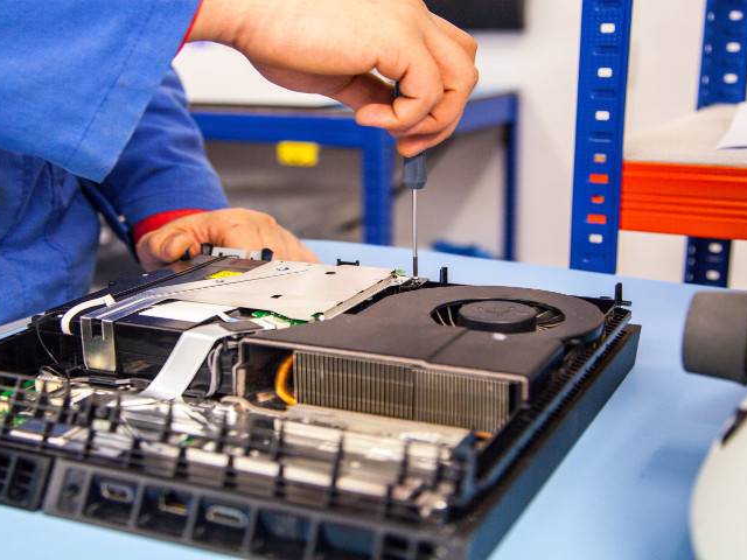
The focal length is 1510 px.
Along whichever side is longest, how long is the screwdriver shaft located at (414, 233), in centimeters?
5.5 cm, roughly.
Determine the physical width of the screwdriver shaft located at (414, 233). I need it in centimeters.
I'd say 0.4 cm.
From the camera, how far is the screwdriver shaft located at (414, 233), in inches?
37.0 in or so.
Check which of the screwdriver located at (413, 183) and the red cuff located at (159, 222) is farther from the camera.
The red cuff is the farther one.
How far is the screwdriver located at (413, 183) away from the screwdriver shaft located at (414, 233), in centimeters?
About 3.8 cm, straight-line.
